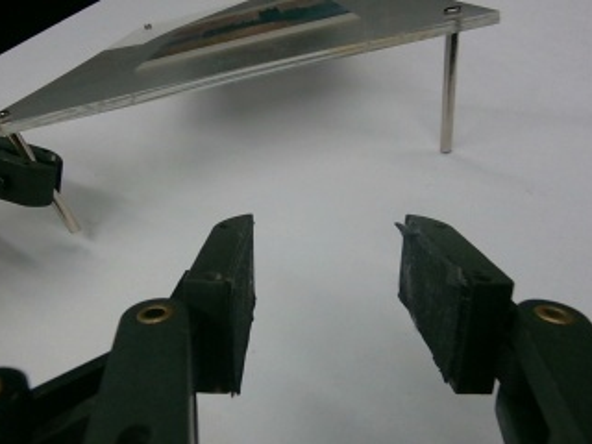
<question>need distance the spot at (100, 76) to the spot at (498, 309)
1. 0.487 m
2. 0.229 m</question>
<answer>2. 0.229 m</answer>
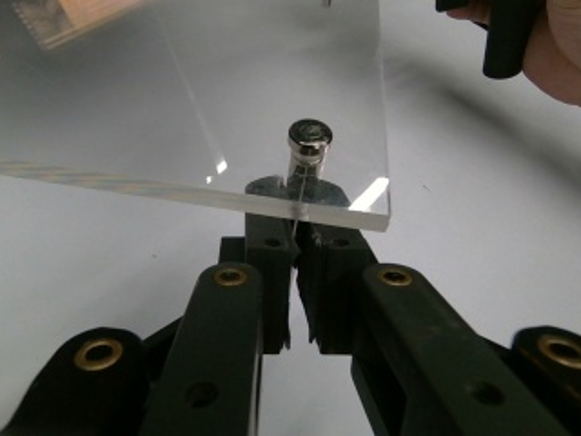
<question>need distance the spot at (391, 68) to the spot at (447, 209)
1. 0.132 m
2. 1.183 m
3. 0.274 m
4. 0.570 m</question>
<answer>1. 0.132 m</answer>
